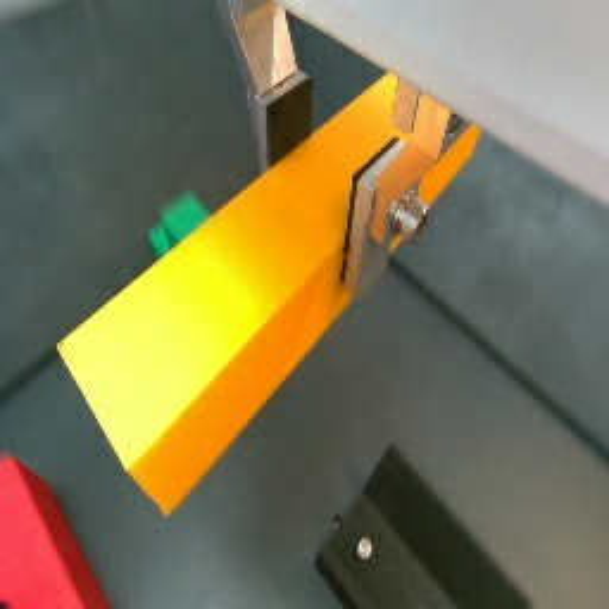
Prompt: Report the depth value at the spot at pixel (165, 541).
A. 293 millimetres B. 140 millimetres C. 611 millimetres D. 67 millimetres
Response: A

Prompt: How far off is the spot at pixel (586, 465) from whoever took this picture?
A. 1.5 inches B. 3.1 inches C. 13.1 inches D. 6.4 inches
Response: C

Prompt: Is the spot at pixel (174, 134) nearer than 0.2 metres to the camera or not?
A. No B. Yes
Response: A

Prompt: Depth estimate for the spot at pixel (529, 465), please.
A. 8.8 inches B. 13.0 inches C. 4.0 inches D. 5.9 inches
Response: B

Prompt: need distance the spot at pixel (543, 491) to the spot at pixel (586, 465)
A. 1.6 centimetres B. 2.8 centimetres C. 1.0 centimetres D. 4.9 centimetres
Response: D

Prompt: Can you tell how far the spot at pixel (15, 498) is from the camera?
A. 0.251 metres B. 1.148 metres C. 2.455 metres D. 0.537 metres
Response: A

